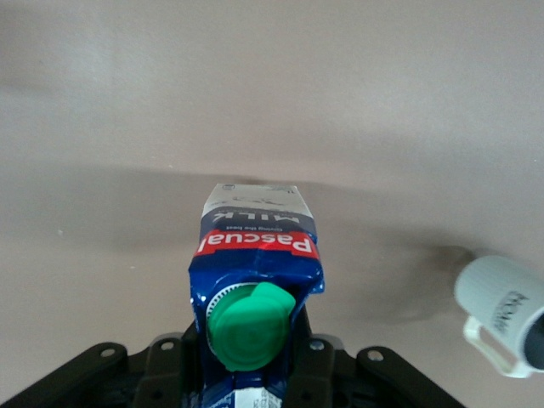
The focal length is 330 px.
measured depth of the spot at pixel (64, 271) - 36.3 centimetres.
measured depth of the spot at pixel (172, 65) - 31.6 centimetres.
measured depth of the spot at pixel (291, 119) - 34.1 centimetres.
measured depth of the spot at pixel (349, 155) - 35.8 centimetres.
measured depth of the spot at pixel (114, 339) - 39.2 centimetres.
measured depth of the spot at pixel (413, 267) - 40.4 centimetres.
